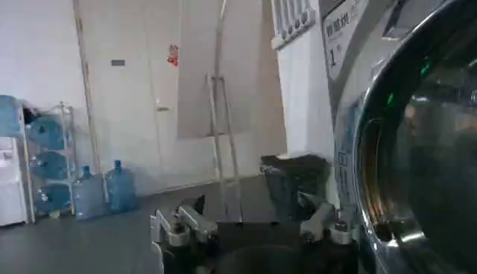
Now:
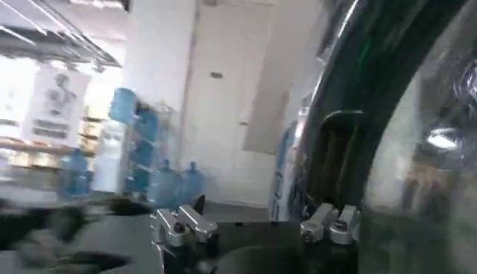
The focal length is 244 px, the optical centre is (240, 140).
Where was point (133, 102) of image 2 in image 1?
[18, 110]
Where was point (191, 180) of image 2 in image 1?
[121, 180]
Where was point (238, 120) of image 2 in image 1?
[155, 107]
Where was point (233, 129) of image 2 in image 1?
[152, 117]
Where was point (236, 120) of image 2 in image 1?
[153, 106]
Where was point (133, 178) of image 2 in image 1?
[45, 198]
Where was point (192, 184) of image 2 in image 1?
[124, 183]
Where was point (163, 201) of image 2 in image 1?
[96, 210]
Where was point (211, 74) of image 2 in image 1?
[111, 62]
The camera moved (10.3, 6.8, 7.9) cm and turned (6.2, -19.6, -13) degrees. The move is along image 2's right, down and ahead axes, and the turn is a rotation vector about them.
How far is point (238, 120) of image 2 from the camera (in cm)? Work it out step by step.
Match in image 1: (155, 107)
Lens distortion: small
Without the rotation = (155, 107) rotated by (-6.2, 19.6, 13) degrees = (247, 127)
Parallax in x = 247 − 238 = 9 px, too small to triangulate
Depth ≈ 288.0 cm
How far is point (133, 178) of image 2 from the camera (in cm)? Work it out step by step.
Match in image 1: (45, 198)
Lens distortion: small
Without the rotation = (45, 198) rotated by (-6.2, 19.6, 13) degrees = (144, 183)
Parallax in x = 144 − 133 = 11 px
Pixels from centre = 144 − 240 = -96 px
Depth = (focal length × move right − pixels from centre × move ahead) ÷ parallax = (244 × 10.3 − (-96) × 7.9) ÷ 11 = (2513.2 − (-758.4)) ÷ 11 = 3271.6 ÷ 11 = 297.4 cm
